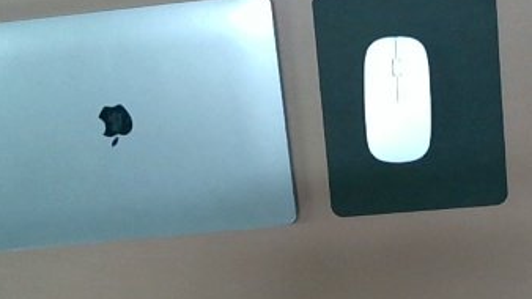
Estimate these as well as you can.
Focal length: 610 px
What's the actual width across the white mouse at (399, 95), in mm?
about 60 millimeters
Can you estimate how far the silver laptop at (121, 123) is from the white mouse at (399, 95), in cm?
about 25.3 centimeters
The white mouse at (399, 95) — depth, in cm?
about 55.2 centimeters
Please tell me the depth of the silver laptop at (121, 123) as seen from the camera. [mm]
about 555 millimeters
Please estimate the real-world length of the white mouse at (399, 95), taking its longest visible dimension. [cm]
about 11.5 centimeters
